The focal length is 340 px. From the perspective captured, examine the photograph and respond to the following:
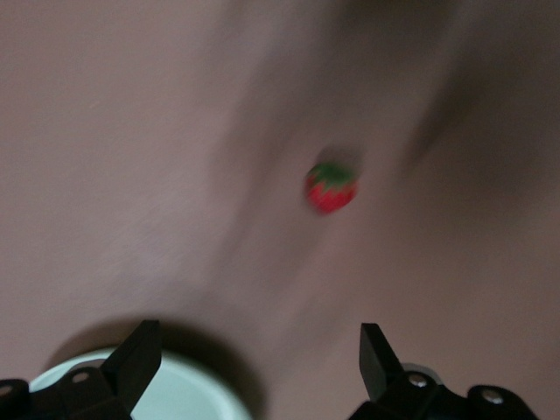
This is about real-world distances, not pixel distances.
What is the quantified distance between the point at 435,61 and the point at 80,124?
0.764 ft

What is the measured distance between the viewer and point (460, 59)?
8.46 inches

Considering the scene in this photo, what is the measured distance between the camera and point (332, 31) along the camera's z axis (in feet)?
0.682

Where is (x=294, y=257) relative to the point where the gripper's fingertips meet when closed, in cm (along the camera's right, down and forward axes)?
(1.9, -3.0, 8.9)

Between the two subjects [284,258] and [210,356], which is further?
[210,356]

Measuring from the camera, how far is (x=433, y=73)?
0.217 metres

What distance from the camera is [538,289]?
10.54 inches

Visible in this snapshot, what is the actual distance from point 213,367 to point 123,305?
88 millimetres

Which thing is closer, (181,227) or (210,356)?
(181,227)

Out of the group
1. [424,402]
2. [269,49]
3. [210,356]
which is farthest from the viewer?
[210,356]

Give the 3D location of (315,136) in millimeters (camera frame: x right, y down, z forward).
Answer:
(22, -51, 227)

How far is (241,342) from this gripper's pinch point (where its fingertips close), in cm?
12.0

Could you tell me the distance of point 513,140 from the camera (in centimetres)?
23.2

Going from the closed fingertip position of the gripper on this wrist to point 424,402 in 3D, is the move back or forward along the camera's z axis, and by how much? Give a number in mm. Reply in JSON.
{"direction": "back", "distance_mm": 70}

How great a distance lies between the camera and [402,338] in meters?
0.278

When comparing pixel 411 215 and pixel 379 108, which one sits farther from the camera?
pixel 411 215

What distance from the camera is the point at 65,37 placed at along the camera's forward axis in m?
0.204

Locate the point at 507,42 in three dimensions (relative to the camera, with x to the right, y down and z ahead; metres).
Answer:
(0.142, -0.108, 0.213)

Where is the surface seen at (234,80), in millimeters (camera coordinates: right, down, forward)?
(-30, -85, 215)

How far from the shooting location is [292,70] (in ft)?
0.702

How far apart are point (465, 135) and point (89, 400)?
9.74 inches

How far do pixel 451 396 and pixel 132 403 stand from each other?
0.110 meters

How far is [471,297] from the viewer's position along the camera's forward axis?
269 millimetres

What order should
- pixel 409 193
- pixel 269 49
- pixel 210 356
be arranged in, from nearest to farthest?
pixel 269 49 → pixel 409 193 → pixel 210 356

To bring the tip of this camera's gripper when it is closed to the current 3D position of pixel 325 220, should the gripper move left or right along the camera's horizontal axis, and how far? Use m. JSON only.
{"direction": "right", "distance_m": 0.041}

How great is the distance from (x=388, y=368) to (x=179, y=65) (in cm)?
20.1

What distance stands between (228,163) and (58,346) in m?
0.206
